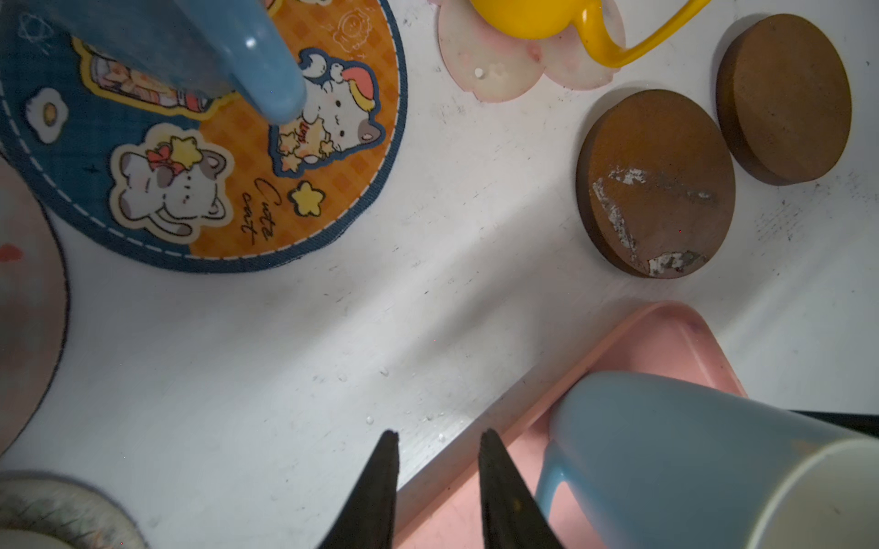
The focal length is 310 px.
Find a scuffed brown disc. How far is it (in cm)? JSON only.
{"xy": [654, 166], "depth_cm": 18.7}
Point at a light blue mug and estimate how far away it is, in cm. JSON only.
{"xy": [239, 46], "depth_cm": 7.3}
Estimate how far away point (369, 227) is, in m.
0.163
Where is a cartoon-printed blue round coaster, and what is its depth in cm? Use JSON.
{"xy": [199, 189], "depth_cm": 14.5}
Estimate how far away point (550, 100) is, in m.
0.186
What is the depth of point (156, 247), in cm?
14.1
